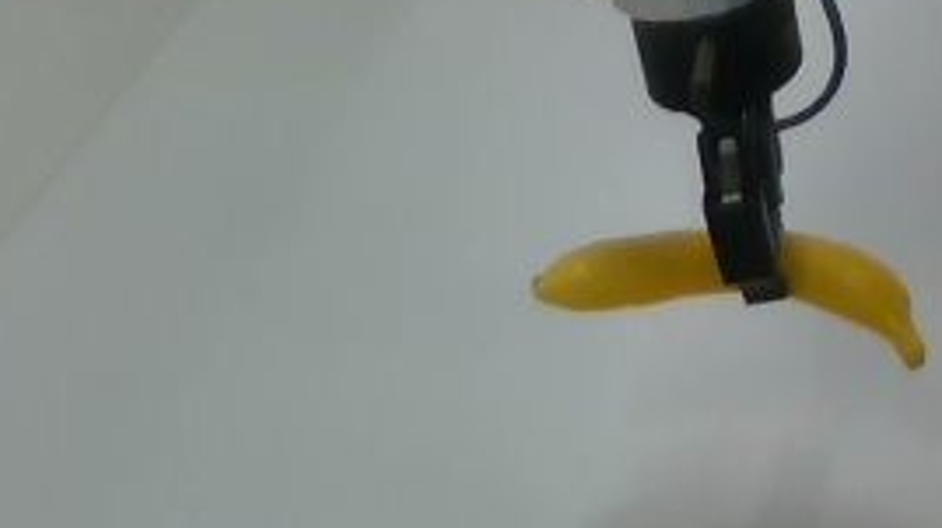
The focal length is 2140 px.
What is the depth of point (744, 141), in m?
1.02
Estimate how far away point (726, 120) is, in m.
1.01
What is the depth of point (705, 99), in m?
1.01
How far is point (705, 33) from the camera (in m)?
1.01
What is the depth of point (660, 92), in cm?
102.8
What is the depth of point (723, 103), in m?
1.01
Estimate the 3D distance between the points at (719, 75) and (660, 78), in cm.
3.0
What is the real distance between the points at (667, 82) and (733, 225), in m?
0.08
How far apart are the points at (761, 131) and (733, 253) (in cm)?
6.1
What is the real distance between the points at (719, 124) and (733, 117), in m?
0.007
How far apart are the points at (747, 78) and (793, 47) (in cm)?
3.0
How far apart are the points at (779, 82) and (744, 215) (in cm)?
6.4
